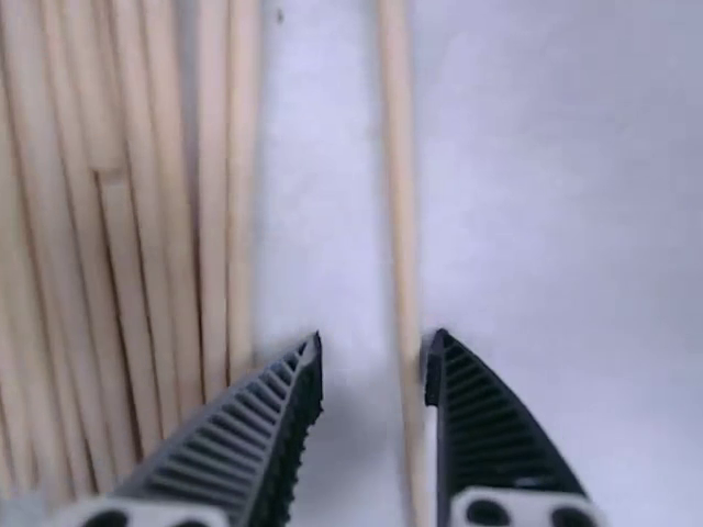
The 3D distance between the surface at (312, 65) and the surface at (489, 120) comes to 38 mm.
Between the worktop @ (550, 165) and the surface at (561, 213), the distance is 12 mm.
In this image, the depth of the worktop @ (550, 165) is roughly 107 mm.
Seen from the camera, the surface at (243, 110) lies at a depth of 99 mm.
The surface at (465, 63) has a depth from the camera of 99 mm.
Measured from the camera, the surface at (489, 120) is 103 mm away.
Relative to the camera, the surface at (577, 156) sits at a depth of 106 mm.
